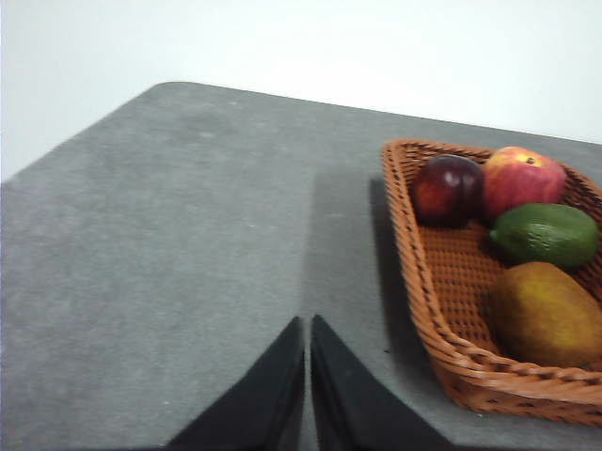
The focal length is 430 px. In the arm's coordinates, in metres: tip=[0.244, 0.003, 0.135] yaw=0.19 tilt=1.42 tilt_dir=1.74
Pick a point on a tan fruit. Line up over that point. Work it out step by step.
Tan fruit: at (547, 315)
Where the gripper would land: below the picture
Offset right in the picture ≈ 0.144 m
Offset up in the picture ≈ 0.096 m
Picture right, in the arm's axes = (cos(yaw), sin(yaw)) = (cos(0.19), sin(0.19)) = (0.982, 0.189)
Picture up, in the arm's axes = (-sin(yaw), cos(yaw)) = (-0.189, 0.982)
Move = offset right × picture right + offset up × picture up = 0.144 × (0.982, 0.189) + 0.096 × (-0.189, 0.982) = (0.123, 0.121) m
Target = tip + move = (0.244, 0.003) + (0.123, 0.121) = (0.367, 0.124) m
Distance to move = √(0.123² + 0.121²) = 0.173 m
Lined up before the move (within 0.02 m)? 0.173 ≥ 0.02, so no
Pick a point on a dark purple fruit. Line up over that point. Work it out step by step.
Dark purple fruit: at (448, 190)
Where the gripper would land: below the picture
Offset right in the picture ≈ 0.126 m
Offset up in the picture ≈ 0.240 m
Picture right, in the arm's axes = (cos(yaw), sin(yaw)) = (cos(0.19), sin(0.19)) = (0.982, 0.189)
Picture up, in the arm's axes = (-sin(yaw), cos(yaw)) = (-0.189, 0.982)
Move = offset right × picture right + offset up × picture up = 0.126 × (0.982, 0.189) + 0.240 × (-0.189, 0.982) = (0.078, 0.259) m
Target = tip + move = (0.244, 0.003) + (0.078, 0.259) = (0.322, 0.262) m
Distance to move = √(0.078² + 0.259²) = 0.270 m
Lined up before the move (within 0.02 m)? 0.270 ≥ 0.02, so no
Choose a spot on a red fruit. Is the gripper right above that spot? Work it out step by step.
Red fruit: at (523, 178)
Where the gripper would land: below the picture
Offset right in the picture ≈ 0.187 m
Offset up in the picture ≈ 0.244 m
Picture right, in the arm's axes = (cos(yaw), sin(yaw)) = (cos(0.19), sin(0.19)) = (0.982, 0.189)
Picture up, in the arm's axes = (-sin(yaw), cos(yaw)) = (-0.189, 0.982)
Move = offset right × picture right + offset up × picture up = 0.187 × (0.982, 0.189) + 0.244 × (-0.189, 0.982) = (0.138, 0.275) m
Target = tip + move = (0.244, 0.003) + (0.138, 0.275) = (0.382, 0.278) m
Distance to move = √(0.138² + 0.275²) = 0.308 m
Lined up (within 0.02 m)? 0.308 ≥ 0.02, so no
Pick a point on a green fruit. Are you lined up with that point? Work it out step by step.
Green fruit: at (545, 233)
Where the gripper would land: below the picture
Offset right in the picture ≈ 0.187 m
Offset up in the picture ≈ 0.188 m
Picture right, in the arm's axes = (cos(yaw), sin(yaw)) = (cos(0.19), sin(0.19)) = (0.982, 0.189)
Picture up, in the arm's axes = (-sin(yaw), cos(yaw)) = (-0.189, 0.982)
Move = offset right × picture right + offset up × picture up = 0.187 × (0.982, 0.189) + 0.188 × (-0.189, 0.982) = (0.148, 0.220) m
Target = tip + move = (0.244, 0.003) + (0.148, 0.220) = (0.392, 0.223) m
Distance to move = √(0.148² + 0.220²) = 0.265 m
Lined up (within 0.02 m)? 0.265 ≥ 0.02, so no
